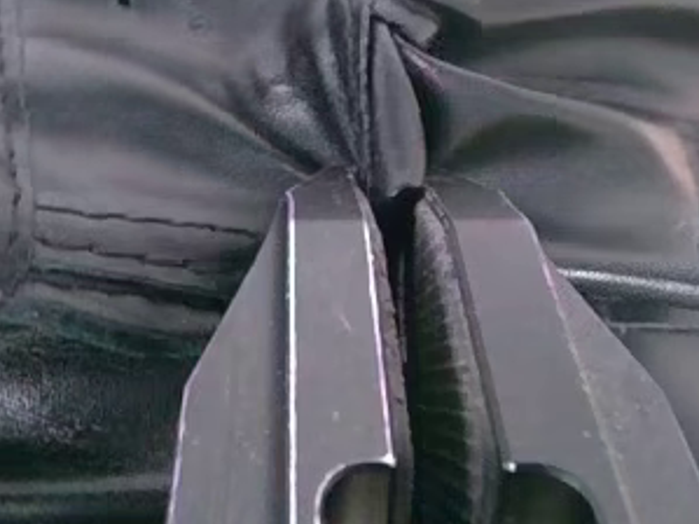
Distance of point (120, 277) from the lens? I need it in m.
0.09
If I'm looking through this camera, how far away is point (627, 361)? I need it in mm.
67
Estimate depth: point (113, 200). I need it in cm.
9
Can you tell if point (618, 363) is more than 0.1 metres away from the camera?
no
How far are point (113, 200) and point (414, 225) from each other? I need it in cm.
3
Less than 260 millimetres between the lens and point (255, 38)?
yes
